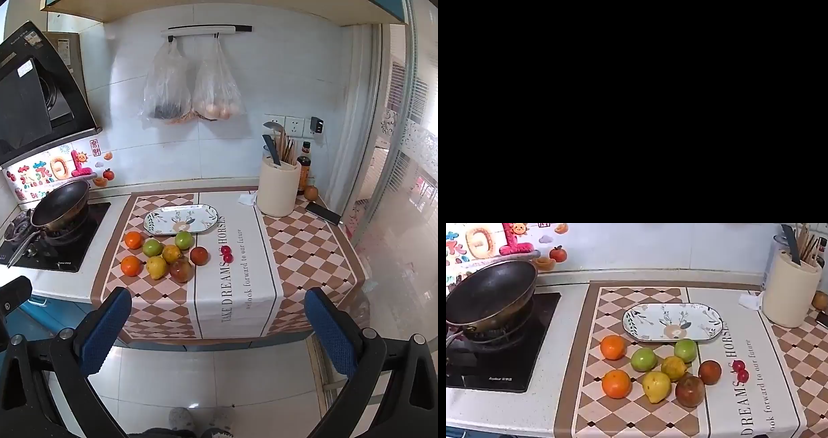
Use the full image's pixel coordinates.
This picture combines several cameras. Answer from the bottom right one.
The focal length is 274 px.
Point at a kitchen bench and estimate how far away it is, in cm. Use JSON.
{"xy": [524, 411], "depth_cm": 59.0}
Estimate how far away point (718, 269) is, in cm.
88.3
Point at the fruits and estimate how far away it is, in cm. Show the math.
Pixel: (657, 388)
Endpoints: (649, 371), (664, 399)
Size in pixels = sqrt((664 - 649)**2 + (399 - 371)**2) = 32 px
True size ~ 6.8 cm
Depth = focal length * true size / size in pixels = 274 * 6.8 / 32 = 58.2 cm
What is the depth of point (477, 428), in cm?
57.2
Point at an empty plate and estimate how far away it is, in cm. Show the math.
Pixel: (673, 323)
Endpoints: (621, 323), (725, 323)
Size in pixels = 725 - 621 = 104 px
True size ~ 29.1 cm
Depth = focal length * true size / size in pixels = 274 * 29.1 / 104 = 76.7 cm
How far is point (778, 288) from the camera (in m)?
0.699
